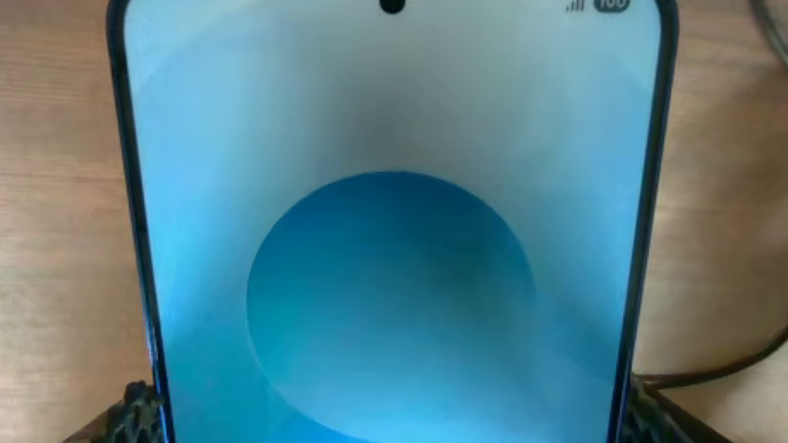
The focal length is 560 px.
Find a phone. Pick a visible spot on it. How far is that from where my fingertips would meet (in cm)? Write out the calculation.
Where the fingertips would meet: at (392, 416), depth: about 9.5 cm
Phone: at (390, 112), depth: about 7.6 cm
Forward = object depth - fingertip depth = 7.6 - 9.5 = -1.9 cm
Right of the fingertips: about 0.0 cm
Down from the fingertips: about -4.8 cm
Distance = sqrt(forward^2 + right^2 + down^2) = sqrt((-1.9)^2 + 0.0^2 + (-4.8)^2) = 5.2 cm
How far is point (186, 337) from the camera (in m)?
0.085
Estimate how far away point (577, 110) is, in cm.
7.6
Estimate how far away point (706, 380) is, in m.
0.338
